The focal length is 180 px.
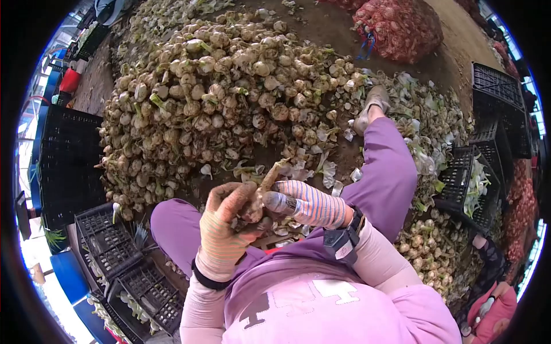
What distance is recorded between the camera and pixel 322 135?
57.6cm

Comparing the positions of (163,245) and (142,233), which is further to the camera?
(142,233)

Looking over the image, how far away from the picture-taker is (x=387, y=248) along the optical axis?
0.246 m

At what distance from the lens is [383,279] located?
0.767ft

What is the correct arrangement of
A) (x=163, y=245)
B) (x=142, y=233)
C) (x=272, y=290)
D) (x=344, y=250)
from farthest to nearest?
(x=142, y=233) → (x=163, y=245) → (x=272, y=290) → (x=344, y=250)

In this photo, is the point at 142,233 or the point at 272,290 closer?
the point at 272,290

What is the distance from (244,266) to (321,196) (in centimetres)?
26.7

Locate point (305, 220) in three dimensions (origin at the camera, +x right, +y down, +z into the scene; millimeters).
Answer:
(32, 54, 228)

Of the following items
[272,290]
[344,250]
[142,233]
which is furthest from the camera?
[142,233]

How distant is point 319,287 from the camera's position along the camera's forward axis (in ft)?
0.753

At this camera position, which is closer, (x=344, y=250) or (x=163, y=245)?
(x=344, y=250)

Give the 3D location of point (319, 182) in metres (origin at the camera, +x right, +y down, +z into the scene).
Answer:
(0.137, 0.012, 0.620)

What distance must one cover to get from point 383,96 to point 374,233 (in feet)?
1.829

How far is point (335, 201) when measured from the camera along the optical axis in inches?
9.76

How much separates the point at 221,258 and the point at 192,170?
51.2 cm

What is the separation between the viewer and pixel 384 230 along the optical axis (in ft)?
0.895

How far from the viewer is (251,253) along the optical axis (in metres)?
0.406

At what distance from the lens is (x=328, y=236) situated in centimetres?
22.9

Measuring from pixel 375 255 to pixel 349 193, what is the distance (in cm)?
15.4

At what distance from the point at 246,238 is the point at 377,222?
22.5cm

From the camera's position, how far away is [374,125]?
1.473 ft

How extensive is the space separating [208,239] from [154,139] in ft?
1.362

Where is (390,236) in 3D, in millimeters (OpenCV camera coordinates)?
(202, 107, 269)
